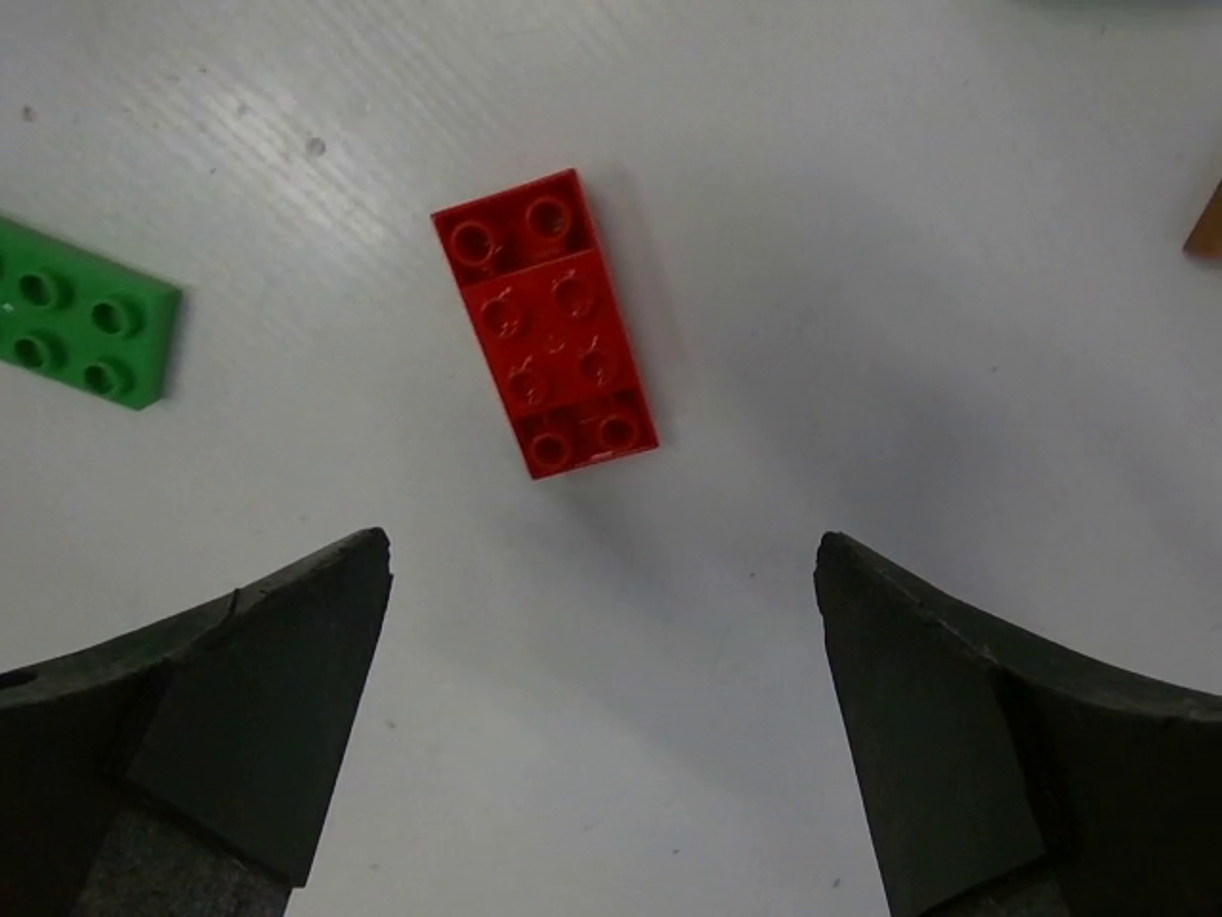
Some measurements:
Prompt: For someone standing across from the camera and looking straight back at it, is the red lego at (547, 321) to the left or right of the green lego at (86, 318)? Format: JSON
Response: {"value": "left"}

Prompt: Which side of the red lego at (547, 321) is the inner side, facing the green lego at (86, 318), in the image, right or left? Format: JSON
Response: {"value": "left"}

